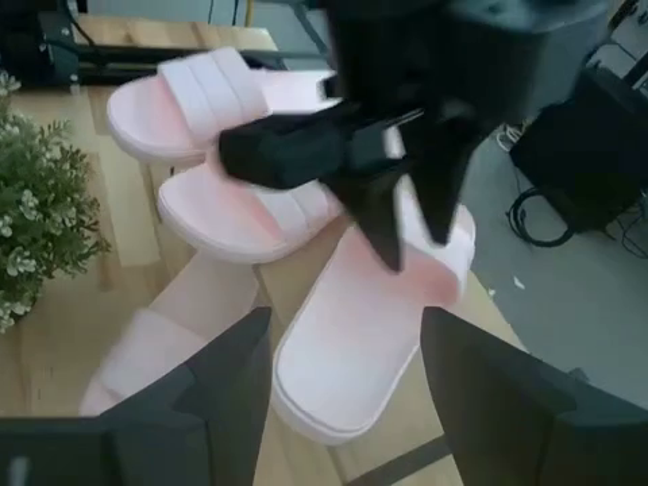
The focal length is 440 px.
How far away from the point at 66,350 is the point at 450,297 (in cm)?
34.0

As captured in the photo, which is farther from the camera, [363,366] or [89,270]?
[89,270]

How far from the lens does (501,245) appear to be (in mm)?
2047

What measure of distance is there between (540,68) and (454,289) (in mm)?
192

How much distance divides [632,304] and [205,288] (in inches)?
89.10

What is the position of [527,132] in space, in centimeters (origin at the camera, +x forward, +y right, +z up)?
(242.3, 111.0, 60.1)

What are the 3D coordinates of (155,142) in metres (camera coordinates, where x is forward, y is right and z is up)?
(0.346, -0.134, 0.080)

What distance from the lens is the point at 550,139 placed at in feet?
7.605

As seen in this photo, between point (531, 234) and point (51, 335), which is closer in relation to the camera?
point (51, 335)

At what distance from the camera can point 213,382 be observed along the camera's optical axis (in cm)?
6.6

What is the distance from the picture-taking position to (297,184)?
170 mm

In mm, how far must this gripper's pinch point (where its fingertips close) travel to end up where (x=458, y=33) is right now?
123

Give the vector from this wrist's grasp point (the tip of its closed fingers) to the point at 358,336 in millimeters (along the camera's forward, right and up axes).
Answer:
(183, 15, -43)

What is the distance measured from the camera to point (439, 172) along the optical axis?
0.241 meters

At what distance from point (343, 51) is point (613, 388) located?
1.998m

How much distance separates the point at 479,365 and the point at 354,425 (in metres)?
0.197

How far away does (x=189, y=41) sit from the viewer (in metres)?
0.733

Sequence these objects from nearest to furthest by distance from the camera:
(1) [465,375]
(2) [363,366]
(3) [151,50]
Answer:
(1) [465,375], (2) [363,366], (3) [151,50]

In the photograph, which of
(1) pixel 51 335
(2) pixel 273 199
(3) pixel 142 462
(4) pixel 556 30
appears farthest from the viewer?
(1) pixel 51 335

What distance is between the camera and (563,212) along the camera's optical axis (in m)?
2.233

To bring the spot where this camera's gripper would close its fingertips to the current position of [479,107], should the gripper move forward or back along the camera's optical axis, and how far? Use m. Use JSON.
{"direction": "forward", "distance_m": 0.065}

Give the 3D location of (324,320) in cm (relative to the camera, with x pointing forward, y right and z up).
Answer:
(29.4, 0.0, -5.2)

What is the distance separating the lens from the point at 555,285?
198.3 cm

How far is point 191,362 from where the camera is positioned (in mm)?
73

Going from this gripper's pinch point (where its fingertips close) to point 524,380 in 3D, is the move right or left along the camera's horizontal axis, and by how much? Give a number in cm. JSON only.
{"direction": "right", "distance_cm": 2.4}

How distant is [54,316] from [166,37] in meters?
0.517
